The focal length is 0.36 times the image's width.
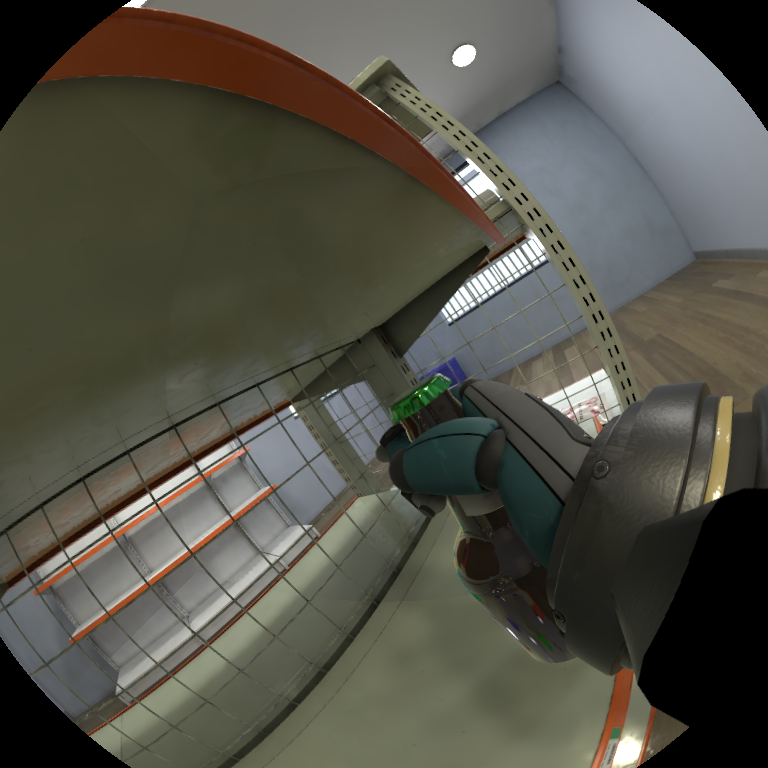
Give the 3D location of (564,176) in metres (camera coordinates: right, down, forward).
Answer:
(2.106, -2.421, 2.094)

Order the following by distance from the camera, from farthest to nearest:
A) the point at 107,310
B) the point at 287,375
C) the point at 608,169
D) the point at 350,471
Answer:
the point at 608,169, the point at 350,471, the point at 287,375, the point at 107,310

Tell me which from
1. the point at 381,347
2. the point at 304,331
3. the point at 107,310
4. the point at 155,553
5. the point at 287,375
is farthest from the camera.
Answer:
the point at 155,553

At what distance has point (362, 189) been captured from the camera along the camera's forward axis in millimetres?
106

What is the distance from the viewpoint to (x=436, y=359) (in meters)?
3.877

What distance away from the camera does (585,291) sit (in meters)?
0.339

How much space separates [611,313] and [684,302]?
1.169 meters

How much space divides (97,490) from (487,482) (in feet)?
1.312

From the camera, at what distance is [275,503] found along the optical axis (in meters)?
2.361

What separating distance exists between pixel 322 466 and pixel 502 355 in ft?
8.617

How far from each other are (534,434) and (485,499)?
50 millimetres

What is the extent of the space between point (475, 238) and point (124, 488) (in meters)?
0.611

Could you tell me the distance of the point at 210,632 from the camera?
1.109m

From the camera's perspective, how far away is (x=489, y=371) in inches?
139.43

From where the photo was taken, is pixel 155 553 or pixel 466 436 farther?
pixel 155 553

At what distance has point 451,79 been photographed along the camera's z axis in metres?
1.359

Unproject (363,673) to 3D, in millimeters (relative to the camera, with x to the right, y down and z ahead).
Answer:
(-22, 305, 177)

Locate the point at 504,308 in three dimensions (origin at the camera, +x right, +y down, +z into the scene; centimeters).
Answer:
(150.0, -94.0, 314.1)

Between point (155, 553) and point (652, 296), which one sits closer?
point (155, 553)

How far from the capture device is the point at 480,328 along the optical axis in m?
3.396

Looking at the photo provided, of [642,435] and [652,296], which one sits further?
[652,296]

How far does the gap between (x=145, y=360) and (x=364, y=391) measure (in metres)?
3.955

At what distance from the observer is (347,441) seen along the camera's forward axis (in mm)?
841
